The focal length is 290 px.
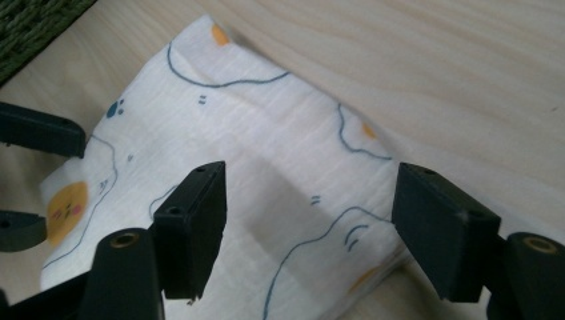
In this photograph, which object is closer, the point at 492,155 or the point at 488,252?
the point at 488,252

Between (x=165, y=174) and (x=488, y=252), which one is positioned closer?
(x=488, y=252)

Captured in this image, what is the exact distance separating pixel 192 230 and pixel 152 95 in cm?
11.3

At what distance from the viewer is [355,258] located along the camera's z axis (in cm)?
11.1

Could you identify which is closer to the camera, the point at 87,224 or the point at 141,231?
the point at 141,231

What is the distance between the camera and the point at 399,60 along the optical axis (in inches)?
5.33

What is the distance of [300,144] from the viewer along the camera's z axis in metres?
0.132

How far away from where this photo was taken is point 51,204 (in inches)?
6.47

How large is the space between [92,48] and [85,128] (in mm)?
70

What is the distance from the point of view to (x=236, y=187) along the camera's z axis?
12.2cm

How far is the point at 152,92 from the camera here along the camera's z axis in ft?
0.512

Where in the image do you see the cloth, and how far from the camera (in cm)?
(267, 134), 13.6 cm

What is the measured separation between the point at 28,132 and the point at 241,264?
13.5 centimetres

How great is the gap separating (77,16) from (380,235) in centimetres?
28.0

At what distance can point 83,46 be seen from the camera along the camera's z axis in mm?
217

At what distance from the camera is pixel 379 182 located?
10.7 cm

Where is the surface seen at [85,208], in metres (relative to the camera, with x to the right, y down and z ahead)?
(-0.103, 0.025, 0.152)

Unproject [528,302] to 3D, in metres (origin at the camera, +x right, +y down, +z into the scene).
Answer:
(0.043, 0.025, 0.051)
